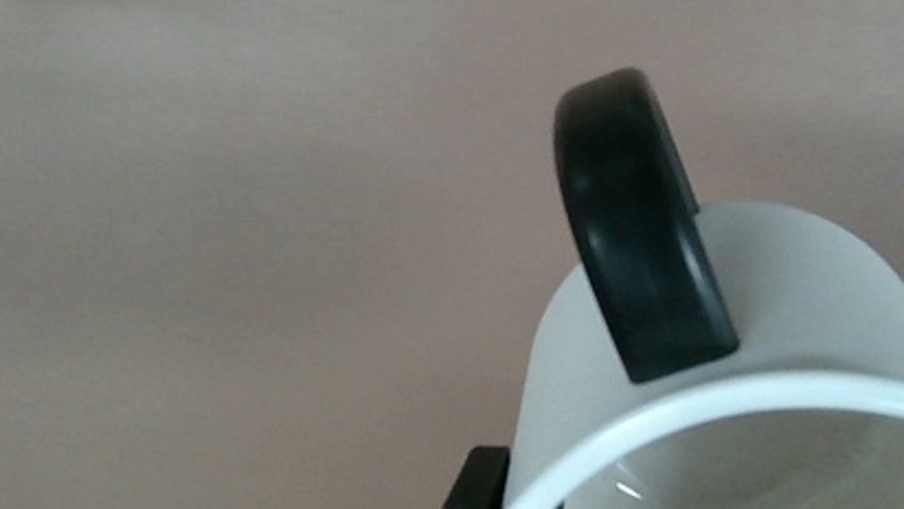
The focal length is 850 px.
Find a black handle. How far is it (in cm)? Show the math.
Location: (630, 205)
Edges: (589, 83), (684, 368)
Size in pixels = sqrt((684 - 589)^2 + (368 - 83)^2) = 300 px
Physical size: about 4.3 cm
Distance = focal length * physical size / size in pixels = 850 * 4.3 / 300 = 12.2 cm
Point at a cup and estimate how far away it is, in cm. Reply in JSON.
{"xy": [834, 457], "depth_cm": 19.9}
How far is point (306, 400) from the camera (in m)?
0.449
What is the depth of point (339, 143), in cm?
42.9
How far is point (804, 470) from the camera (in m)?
0.200
